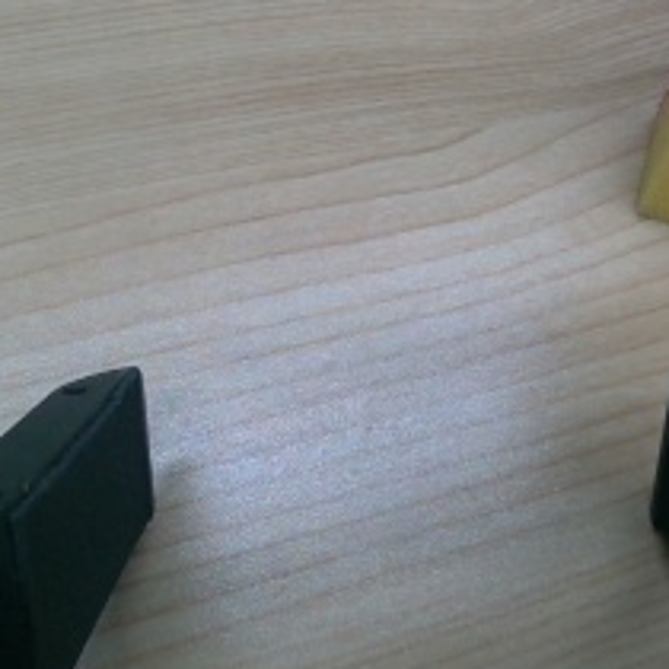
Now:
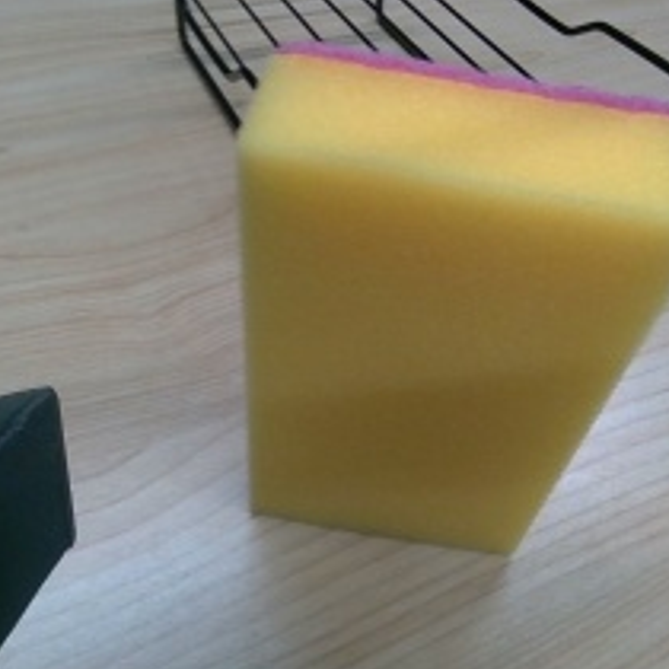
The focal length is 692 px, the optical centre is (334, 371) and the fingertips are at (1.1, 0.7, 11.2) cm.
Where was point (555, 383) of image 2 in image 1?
out of view
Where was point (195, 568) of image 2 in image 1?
[570, 270]
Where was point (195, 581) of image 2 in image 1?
[571, 285]
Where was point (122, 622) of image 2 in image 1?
[481, 319]
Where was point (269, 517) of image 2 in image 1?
[663, 223]
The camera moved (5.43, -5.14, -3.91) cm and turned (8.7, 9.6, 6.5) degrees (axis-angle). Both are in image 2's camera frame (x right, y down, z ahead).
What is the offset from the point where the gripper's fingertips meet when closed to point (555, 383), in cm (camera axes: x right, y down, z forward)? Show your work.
In image 1: out of view, so can't triangulate
Depth ≈ 12.6 cm
Right of the camera = (x − centre x) × depth ÷ focal length = (555 − 334) × 12.6 ÷ 692 = 4.0 cm
Down from the camera = (y − centre y) × depth ÷ focal length = (383 − 371) × 12.6 ÷ 692 = 0.2 cm
Offset = (right, down, depth) − fingertips = (4.0, 0.2, 12.6) − (1.1, 0.7, 11.2) = (2.9, -0.5, 1.4) cm
Would closing now pinch that exact spot? maybe
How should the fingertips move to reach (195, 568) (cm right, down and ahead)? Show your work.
In image 1: (570, 270)
Lens distortion: small
Corrected for the turn = (570, 270) rotated by (-8.7, -9.6, -6.5) degrees = (438, 359)
Parallax in x = 438 − 195 = 243 px
Pixels from centre = 438 − 334 = 104 px
Depth = (focal length × move right − pixels from centre × move ahead) ÷ parallax = (692 × 5.43 − 104 × (-3.91)) ÷ 243 = (3757.56 − (-406.64)) ÷ 243 = 4164.2 ÷ 243 = 17.1 cm
Right of the camera = (x − centre x) × depth ÷ focal length = (195 − 334) × 17.1 ÷ 692 = -3.4 cm
Down from the camera = (y − centre y) × depth ÷ focal length = (568 − 371) × 17.1 ÷ 692 = 4.9 cm
Offset = (right, down, depth) − fingertips = (-3.4, 4.9, 17.1) − (1.1, 0.7, 11.2) = (-4.5, 4.2, 5.9) cm
Would closing now pinch that exact spot? no
